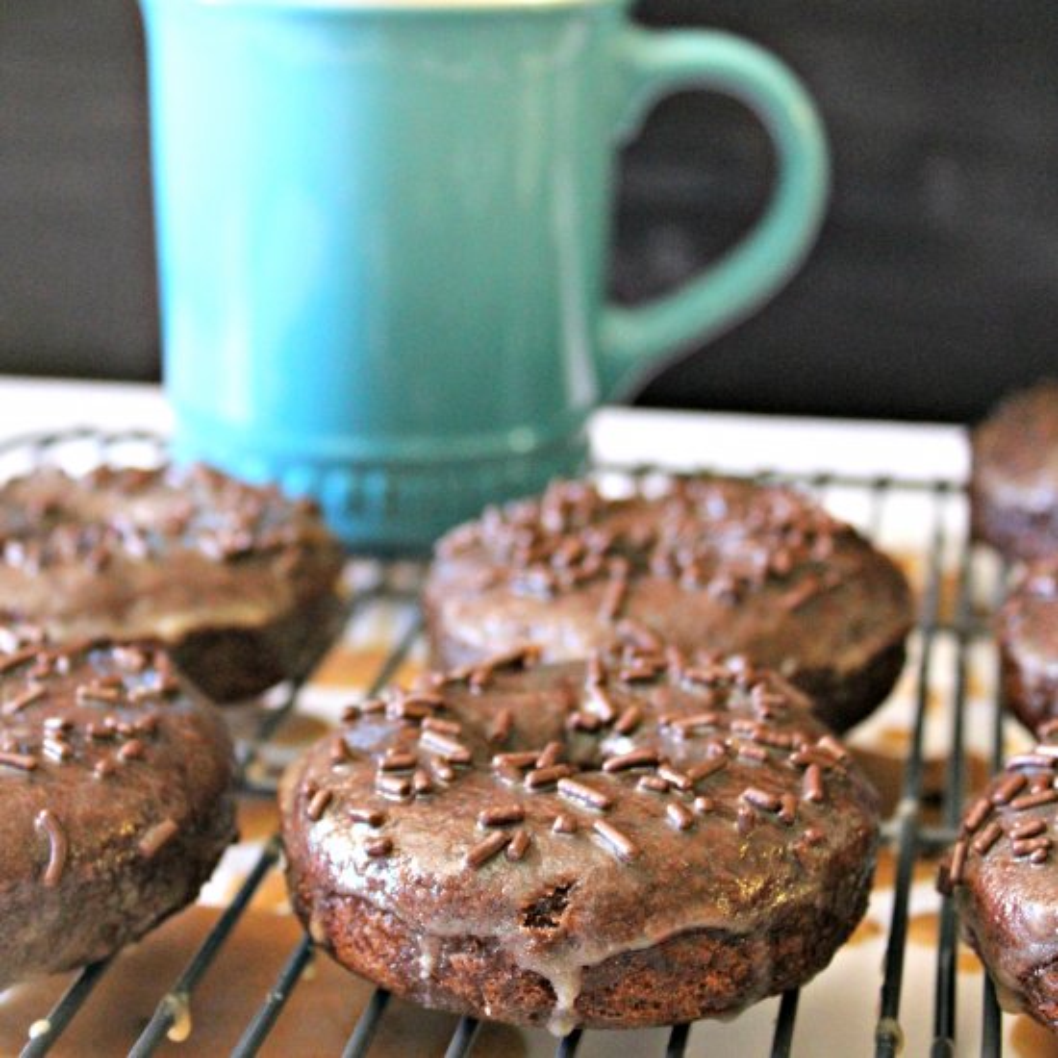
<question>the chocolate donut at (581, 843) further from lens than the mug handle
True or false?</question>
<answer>false</answer>
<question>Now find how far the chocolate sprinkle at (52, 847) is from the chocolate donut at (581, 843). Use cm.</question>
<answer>7.1 cm</answer>
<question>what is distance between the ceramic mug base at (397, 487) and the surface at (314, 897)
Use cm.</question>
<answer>14.7 cm</answer>
